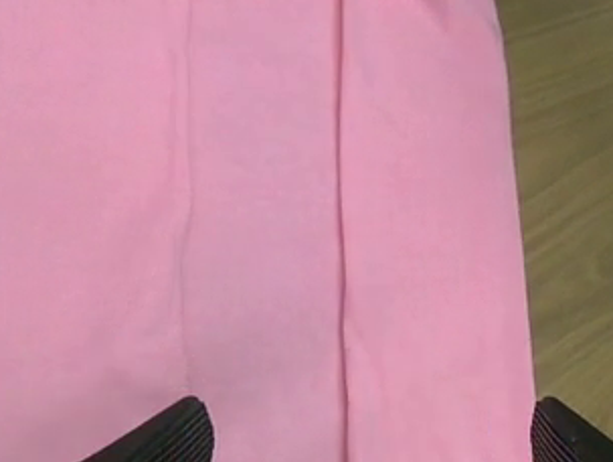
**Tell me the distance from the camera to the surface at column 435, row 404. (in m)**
0.325 meters.

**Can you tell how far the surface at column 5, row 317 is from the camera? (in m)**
0.266 meters.

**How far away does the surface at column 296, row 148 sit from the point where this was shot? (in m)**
0.330 meters.

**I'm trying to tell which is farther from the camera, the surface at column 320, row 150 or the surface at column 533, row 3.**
The surface at column 533, row 3.

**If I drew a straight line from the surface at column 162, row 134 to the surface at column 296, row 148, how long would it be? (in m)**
0.054 meters.

